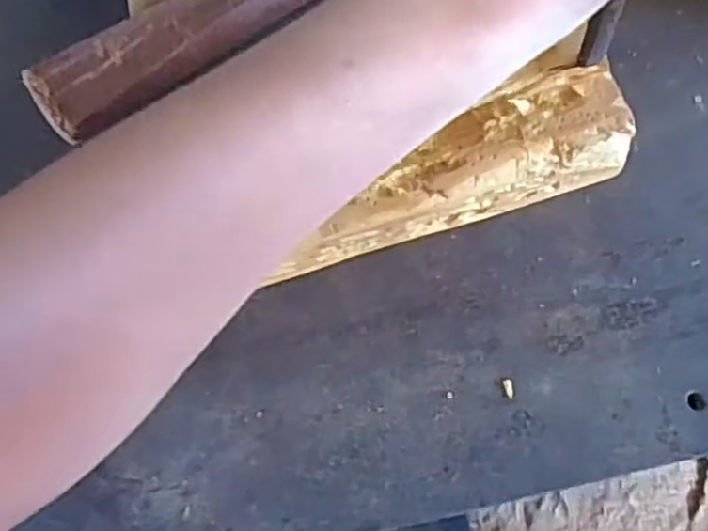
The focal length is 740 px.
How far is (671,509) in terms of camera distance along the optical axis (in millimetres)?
947

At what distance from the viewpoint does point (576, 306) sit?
0.286m

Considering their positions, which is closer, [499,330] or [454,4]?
[454,4]

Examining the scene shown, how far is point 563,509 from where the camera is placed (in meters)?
0.960

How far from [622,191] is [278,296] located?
0.481ft

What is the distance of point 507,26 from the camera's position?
0.520 ft

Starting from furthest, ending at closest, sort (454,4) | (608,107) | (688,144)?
1. (688,144)
2. (608,107)
3. (454,4)

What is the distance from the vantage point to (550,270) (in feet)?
0.950

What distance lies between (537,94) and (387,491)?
0.513 feet

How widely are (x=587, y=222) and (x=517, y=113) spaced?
0.059 m

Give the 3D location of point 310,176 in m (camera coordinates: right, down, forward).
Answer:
(-0.010, -0.022, 0.183)

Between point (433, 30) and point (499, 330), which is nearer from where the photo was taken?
point (433, 30)

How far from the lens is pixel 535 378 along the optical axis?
0.922 feet

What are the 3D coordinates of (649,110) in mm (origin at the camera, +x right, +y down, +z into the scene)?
(126, -66, 300)

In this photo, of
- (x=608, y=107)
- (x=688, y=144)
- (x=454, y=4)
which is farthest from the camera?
(x=688, y=144)

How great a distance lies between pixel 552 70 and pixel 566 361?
111 mm

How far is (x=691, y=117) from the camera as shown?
11.72 inches

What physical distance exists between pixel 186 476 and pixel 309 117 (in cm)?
16.8

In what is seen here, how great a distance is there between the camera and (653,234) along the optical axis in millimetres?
289

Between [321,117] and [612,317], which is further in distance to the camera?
[612,317]

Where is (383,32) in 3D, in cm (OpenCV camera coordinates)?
(0.7, -5.2, 16.1)

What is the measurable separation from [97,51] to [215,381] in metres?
0.141

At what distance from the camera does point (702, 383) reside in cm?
27.2
